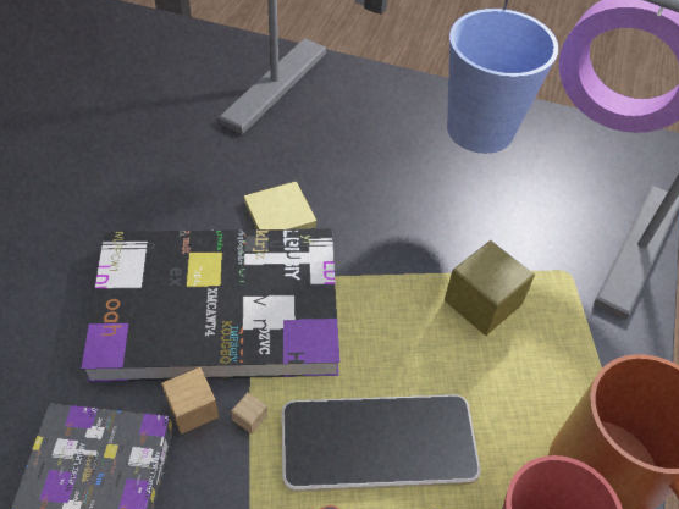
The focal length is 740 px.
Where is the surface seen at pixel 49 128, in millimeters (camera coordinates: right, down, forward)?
(-295, -128, 753)

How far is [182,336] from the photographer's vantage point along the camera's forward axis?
586mm

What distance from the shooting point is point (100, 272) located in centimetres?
62.0

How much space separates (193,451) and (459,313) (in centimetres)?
24.8

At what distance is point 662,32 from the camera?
538mm

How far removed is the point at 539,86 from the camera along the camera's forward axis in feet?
1.87

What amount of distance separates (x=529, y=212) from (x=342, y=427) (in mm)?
291

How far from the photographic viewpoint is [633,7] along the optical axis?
1.763ft

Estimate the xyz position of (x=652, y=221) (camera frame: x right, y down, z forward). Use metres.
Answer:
(0.273, -0.029, 0.651)

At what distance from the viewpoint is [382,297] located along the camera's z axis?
0.65 m

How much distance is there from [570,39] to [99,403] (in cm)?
46.2

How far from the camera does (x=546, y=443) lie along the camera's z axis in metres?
0.57

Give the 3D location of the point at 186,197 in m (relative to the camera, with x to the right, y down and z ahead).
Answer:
(-0.146, -0.055, 0.705)

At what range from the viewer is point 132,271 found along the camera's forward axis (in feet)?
2.04

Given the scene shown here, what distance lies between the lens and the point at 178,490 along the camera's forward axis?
0.53 meters
